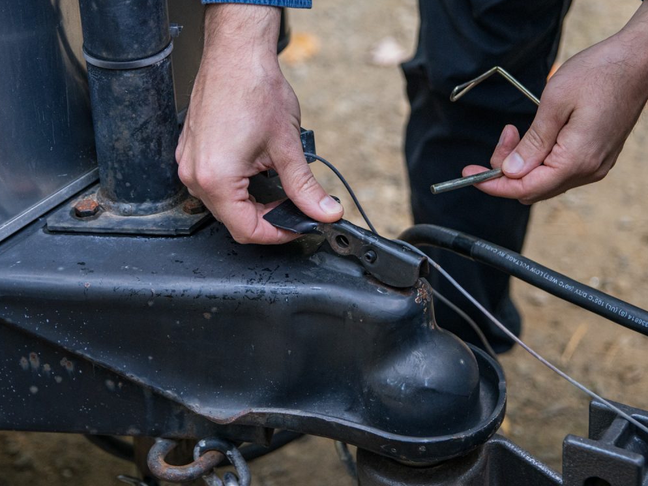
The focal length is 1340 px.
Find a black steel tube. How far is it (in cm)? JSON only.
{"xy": [135, 137], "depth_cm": 80.9}
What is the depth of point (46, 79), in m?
0.811
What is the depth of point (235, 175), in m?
0.761
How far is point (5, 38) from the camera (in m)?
0.779
